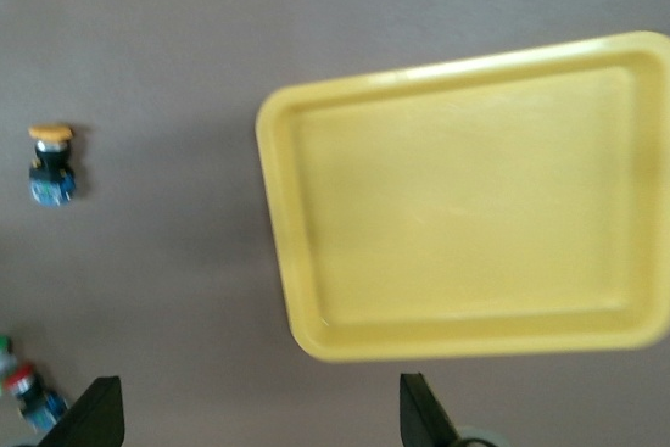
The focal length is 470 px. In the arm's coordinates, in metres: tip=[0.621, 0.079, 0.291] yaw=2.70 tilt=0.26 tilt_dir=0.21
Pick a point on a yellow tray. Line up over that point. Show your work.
Yellow tray: pixel (473, 206)
Spot straight below the gripper: (342, 192)
Offset right in the image ≈ 0.118 m
Offset up in the image ≈ -0.008 m
Image right, in the arm's axes = (cos(yaw), sin(yaw)) = (cos(2.70), sin(2.70)) = (-0.904, 0.427)
Image up, in the arm's axes = (-sin(yaw), cos(yaw)) = (-0.427, -0.904)
Move = offset right × image right + offset up × image up = 0.118 × (-0.904, 0.427) + (-0.008) × (-0.427, -0.904) = (-0.103, 0.058) m
Target = tip + move = (0.621, 0.079) + (-0.103, 0.058) = (0.518, 0.137) m
Length of the move = √((-0.103)² + 0.058²) = 0.118 m
Lined up before moving (within 0.02 m)? 0.118 ≥ 0.02, so no
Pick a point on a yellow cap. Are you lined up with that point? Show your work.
Yellow cap: pixel (50, 133)
Spot straight below the gripper: (342, 192)
Offset right in the image ≈ -0.280 m
Offset up in the image ≈ 0.054 m
Image right, in the arm's axes = (cos(yaw), sin(yaw)) = (cos(2.70), sin(2.70)) = (-0.904, 0.427)
Image up, in the arm's axes = (-sin(yaw), cos(yaw)) = (-0.427, -0.904)
Move = offset right × image right + offset up × image up = -0.280 × (-0.904, 0.427) + 0.054 × (-0.427, -0.904) = (0.230, -0.168) m
Target = tip + move = (0.621, 0.079) + (0.230, -0.168) = (0.851, -0.089) m
Length of the move = √(0.230² + (-0.168)²) = 0.285 m
Lined up (within 0.02 m)? 0.285 ≥ 0.02, so no
